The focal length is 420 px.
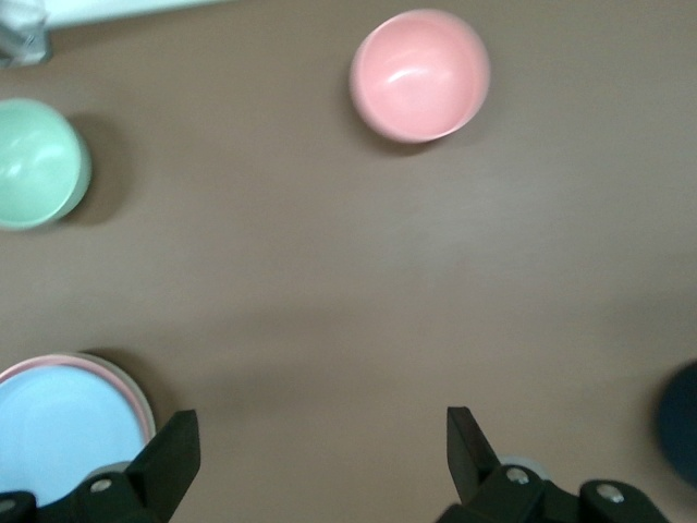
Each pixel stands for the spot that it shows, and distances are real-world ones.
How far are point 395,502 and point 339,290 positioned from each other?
0.839ft

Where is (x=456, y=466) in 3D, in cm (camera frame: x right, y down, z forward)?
(3.4, 6.6, 13.5)

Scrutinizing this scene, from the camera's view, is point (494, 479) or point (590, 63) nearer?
point (494, 479)

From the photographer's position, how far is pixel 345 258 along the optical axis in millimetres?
490

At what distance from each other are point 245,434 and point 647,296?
0.50 meters

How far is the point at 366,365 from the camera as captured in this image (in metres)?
0.49

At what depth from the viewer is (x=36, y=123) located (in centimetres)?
46.4

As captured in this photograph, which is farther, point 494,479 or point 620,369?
point 620,369

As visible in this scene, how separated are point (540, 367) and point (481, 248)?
0.15 meters

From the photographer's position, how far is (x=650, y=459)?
0.48 metres

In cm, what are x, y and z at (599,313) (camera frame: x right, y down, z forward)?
(29.4, 5.9, 49.5)

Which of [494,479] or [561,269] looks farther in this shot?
[561,269]

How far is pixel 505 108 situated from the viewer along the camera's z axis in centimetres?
48.6

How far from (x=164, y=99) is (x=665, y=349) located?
66.3 centimetres

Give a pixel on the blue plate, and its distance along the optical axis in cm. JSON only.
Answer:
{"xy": [54, 428], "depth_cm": 46.7}

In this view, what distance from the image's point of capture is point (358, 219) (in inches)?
19.29

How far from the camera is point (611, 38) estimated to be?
48.4cm

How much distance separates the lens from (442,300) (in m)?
0.49
